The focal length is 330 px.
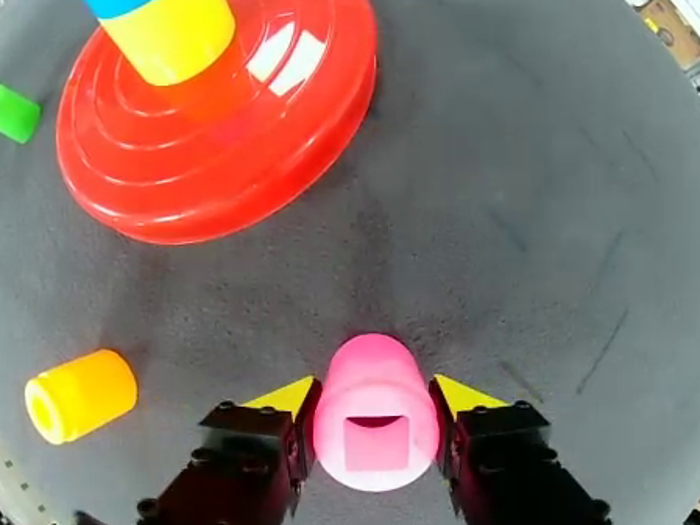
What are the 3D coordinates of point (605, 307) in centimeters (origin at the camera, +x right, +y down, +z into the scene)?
(12.6, 2.3, 12.7)

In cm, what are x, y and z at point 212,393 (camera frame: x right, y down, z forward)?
(-6.0, 5.5, 12.4)

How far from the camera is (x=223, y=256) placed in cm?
12.7

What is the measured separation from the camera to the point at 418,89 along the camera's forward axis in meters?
0.131

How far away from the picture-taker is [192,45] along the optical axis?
3.80 inches

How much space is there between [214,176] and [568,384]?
175 millimetres

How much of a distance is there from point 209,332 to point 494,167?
0.140m

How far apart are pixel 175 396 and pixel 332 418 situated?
92mm

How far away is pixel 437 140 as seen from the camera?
0.428 ft

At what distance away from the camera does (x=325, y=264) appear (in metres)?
0.127

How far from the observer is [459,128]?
0.429ft

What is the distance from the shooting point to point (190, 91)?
0.352 feet

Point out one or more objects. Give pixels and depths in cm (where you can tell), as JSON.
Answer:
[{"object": "pink cylinder", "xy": [376, 421], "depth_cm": 7.2}, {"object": "orange cylinder", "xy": [83, 394]}]

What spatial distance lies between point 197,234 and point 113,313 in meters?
0.064

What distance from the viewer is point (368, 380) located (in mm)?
80
